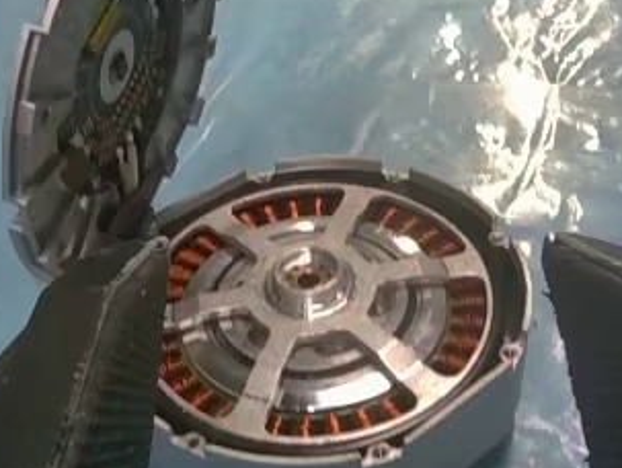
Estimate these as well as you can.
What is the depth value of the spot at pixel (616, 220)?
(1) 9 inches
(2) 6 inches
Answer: (1)
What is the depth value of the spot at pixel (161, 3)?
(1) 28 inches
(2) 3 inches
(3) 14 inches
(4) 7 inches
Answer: (4)
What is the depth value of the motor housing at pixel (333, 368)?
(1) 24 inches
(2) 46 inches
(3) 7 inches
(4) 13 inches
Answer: (3)
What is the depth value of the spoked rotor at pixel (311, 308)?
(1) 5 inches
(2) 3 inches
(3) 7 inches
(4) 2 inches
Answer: (3)
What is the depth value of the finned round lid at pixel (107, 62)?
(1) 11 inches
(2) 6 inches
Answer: (2)
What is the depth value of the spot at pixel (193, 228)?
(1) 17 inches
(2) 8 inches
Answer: (2)
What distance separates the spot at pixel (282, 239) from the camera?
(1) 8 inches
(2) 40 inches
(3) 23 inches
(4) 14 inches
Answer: (1)
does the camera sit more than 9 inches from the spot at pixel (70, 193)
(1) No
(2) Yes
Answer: (1)
